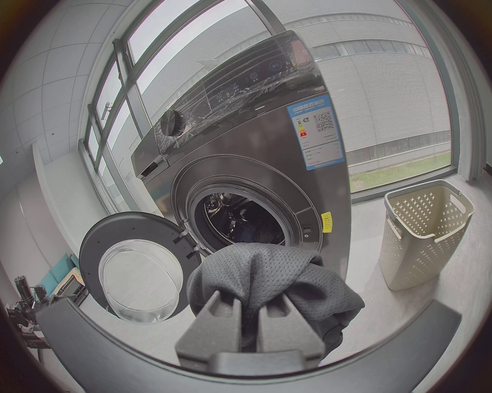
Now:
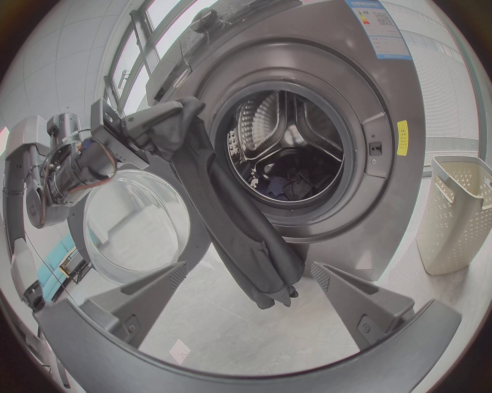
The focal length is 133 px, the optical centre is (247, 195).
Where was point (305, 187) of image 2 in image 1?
[269, 237]
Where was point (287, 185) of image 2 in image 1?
[256, 235]
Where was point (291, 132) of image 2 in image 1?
hidden
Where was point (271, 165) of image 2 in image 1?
[244, 210]
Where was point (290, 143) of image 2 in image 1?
hidden
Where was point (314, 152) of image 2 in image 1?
hidden
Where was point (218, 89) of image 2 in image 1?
[192, 183]
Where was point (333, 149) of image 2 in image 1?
hidden
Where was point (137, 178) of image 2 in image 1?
[140, 246]
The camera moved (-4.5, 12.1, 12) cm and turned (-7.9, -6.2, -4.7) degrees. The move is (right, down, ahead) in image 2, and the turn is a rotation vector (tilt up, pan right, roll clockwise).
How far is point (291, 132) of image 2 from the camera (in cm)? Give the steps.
Same point in image 1: hidden, so can't triangulate
Depth ≈ 44.9 cm
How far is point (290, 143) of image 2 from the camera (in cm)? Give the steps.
Same point in image 1: hidden, so can't triangulate
Depth ≈ 47.4 cm
